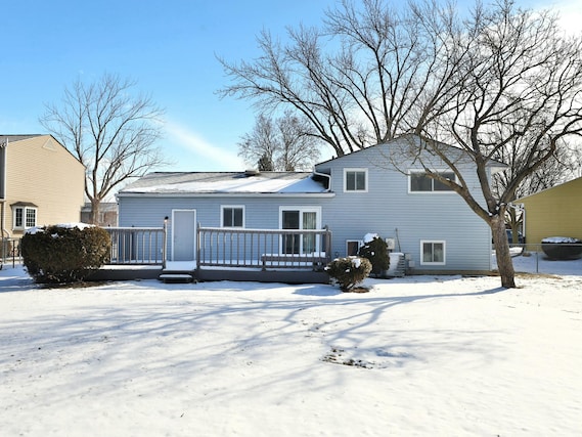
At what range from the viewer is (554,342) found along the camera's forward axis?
5.75 m

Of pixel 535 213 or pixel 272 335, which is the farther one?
pixel 535 213

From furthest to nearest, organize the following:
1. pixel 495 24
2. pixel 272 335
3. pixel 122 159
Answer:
pixel 122 159 → pixel 495 24 → pixel 272 335

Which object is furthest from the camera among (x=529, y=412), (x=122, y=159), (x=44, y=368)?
(x=122, y=159)

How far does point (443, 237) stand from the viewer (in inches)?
610

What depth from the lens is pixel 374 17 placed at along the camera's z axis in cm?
2610

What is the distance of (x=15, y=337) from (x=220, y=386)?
3.15 metres

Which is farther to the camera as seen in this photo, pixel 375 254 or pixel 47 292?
pixel 375 254

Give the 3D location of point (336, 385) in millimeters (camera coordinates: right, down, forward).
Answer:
(434, 1605, 3947)

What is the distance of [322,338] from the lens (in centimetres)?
568

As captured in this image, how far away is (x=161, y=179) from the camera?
57.8 feet

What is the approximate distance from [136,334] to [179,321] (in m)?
0.84

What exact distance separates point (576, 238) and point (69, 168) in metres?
30.6

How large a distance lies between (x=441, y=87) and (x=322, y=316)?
39.2 feet

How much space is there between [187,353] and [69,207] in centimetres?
2673

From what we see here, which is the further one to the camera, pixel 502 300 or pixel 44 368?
pixel 502 300

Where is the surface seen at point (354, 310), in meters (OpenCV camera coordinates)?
(1.18, 1.71, 7.63)

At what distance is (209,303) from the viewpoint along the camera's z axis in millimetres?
7823

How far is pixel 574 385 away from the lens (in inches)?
162

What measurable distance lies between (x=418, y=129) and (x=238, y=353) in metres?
10.5

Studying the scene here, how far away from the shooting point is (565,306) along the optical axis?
8.93m

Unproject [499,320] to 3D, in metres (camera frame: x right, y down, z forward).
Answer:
(3.61, 1.77, 7.07)

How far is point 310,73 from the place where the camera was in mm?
28896
